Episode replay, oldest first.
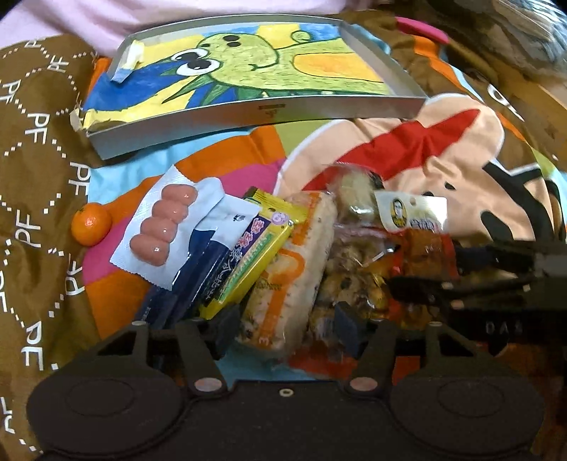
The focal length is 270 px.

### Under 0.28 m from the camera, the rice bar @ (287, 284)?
Yes

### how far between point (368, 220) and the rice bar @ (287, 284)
0.086 m

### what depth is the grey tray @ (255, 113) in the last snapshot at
0.212 m

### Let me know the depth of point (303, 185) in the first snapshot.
0.237 m

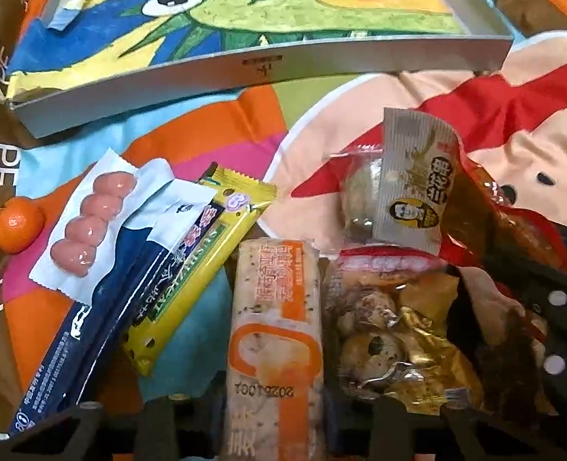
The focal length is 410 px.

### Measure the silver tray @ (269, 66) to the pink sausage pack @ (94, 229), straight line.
0.142 m

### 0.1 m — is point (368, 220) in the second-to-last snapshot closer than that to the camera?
No

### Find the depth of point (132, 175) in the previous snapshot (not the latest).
0.216 m

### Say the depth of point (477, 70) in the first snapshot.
0.305 m

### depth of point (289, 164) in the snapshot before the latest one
0.230 m

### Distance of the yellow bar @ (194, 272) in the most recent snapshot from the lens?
0.188 m

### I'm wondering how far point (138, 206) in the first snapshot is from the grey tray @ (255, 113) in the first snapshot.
0.127 m

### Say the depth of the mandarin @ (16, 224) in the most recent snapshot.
0.203 m

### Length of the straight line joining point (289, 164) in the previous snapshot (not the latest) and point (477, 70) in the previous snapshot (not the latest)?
0.428 m

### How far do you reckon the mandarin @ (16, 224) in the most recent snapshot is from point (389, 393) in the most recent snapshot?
0.221 m

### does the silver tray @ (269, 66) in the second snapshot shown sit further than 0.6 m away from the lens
No

